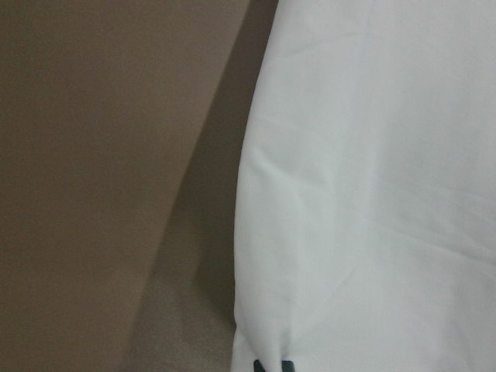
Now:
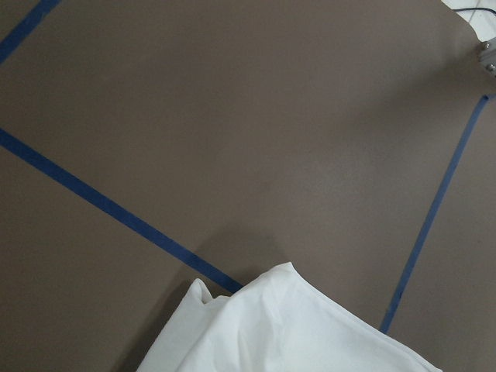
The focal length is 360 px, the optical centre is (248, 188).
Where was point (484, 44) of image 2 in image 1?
out of view
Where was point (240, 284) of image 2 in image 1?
out of view
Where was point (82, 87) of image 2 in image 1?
out of view
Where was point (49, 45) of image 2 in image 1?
out of view
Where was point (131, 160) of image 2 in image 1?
out of view
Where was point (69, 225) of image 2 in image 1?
out of view
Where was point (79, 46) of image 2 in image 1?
out of view
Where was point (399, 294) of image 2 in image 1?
out of view
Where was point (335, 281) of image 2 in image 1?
out of view
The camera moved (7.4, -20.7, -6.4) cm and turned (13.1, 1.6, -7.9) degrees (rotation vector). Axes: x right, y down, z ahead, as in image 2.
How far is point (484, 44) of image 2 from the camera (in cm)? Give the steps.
Match in image 1: out of view, so can't triangulate
Depth by eye ~ 43.4 cm
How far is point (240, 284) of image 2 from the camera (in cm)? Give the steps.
Match in image 1: out of view, so can't triangulate
Depth by eye ~ 30.3 cm
